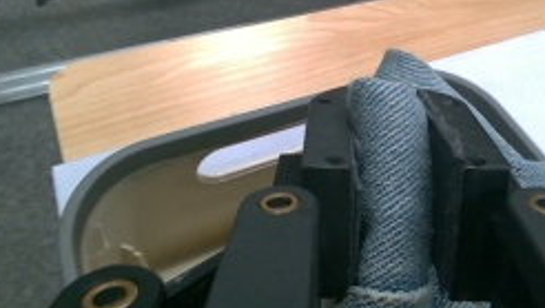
Which is nearer to the camera, would you say: pixel x=508, y=204 or pixel x=249, y=131?
=> pixel x=508, y=204
Depth reading at the denim at x=386, y=178 (inches)?
=> 3.4
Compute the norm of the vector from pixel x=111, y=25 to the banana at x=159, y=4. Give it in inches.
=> Not in frame.
